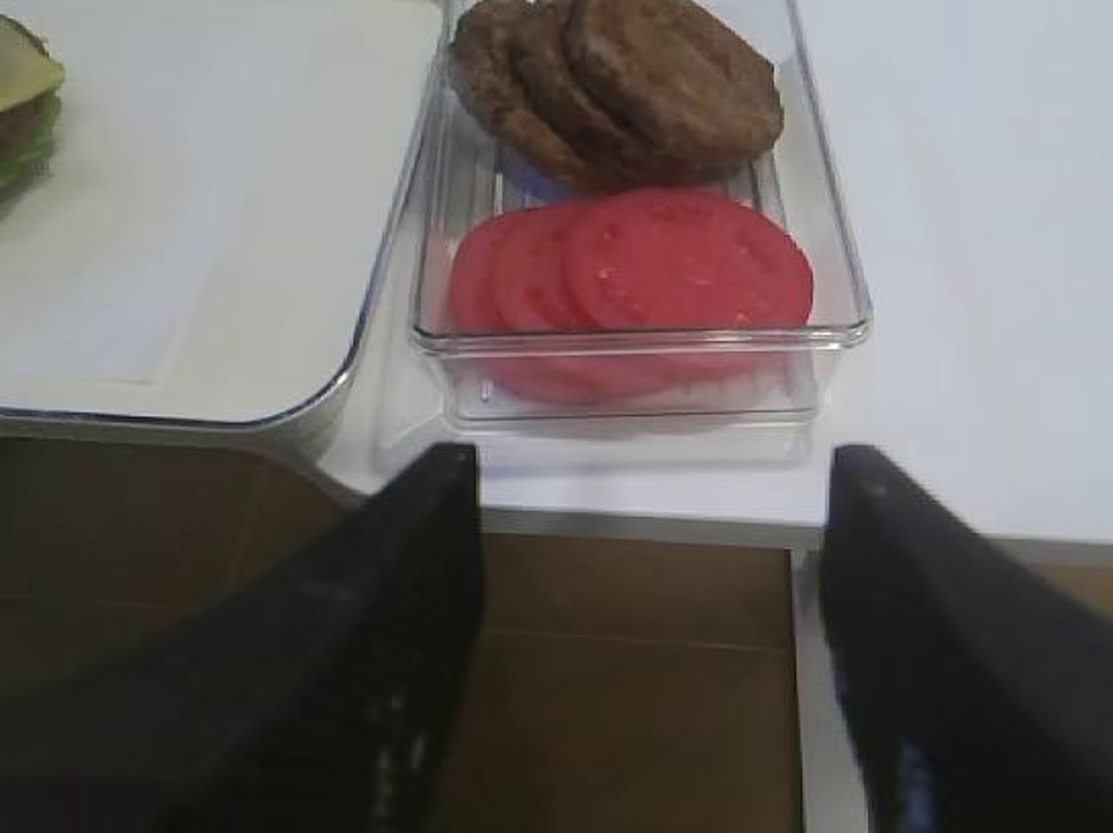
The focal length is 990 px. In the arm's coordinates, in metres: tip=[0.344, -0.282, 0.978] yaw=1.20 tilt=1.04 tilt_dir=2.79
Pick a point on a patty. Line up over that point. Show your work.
Patty: pixel (650, 56)
Going straight down, the gripper lands at: (672, 807)
Error right in the image ≈ -0.006 m
Error up in the image ≈ 0.237 m
Image right, in the arm's axes = (cos(yaw), sin(yaw)) = (cos(1.20), sin(1.20)) = (0.362, 0.932)
Image up, in the arm's axes = (-sin(yaw), cos(yaw)) = (-0.932, 0.362)
Move = error right * image right + error up * image up = -0.006 * (0.362, 0.932) + 0.237 * (-0.932, 0.362) = (-0.223, 0.080) m
Target = tip + move = (0.344, -0.282) + (-0.223, 0.080) = (0.121, -0.202) m
Distance to move = sqrt((-0.223)^2 + 0.080^2) = 0.237 m
Lined up already (within 0.02 m)? 0.237 >= 0.02, so no
